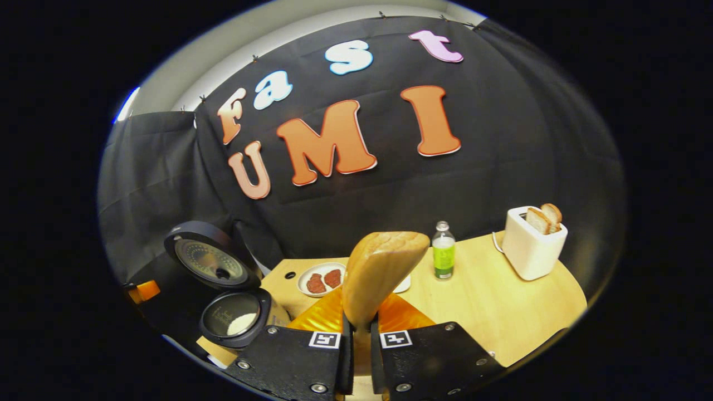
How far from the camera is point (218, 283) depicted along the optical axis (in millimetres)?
338

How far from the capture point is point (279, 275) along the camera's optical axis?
2.364ft

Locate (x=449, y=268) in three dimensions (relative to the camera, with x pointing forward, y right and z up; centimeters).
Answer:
(42.2, 25.6, -20.1)

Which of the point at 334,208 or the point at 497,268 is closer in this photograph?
the point at 497,268

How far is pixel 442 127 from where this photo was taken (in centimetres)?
52.1

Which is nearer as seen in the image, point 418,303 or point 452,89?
point 418,303

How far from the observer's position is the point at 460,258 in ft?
1.708

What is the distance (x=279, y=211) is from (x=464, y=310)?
86.9 cm

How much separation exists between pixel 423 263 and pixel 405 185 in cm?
32.7

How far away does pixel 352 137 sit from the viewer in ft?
1.995

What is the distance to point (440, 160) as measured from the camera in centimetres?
56.7

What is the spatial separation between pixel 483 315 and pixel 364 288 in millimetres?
431

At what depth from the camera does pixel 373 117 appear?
1.853 ft

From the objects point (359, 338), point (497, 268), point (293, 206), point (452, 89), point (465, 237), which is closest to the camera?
point (359, 338)

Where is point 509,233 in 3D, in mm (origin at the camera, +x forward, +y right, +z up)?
(402, 474, -103)

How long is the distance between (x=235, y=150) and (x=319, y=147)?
1.715ft

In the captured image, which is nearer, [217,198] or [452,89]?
[452,89]

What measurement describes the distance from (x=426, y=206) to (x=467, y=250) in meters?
0.251

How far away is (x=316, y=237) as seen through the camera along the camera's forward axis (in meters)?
0.820

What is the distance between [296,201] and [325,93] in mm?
544

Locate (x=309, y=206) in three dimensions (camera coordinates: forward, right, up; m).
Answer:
(0.764, -0.215, -0.012)

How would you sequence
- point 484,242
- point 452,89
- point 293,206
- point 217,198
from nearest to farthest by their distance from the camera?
1. point 452,89
2. point 484,242
3. point 293,206
4. point 217,198

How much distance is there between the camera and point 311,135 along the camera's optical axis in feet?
2.093
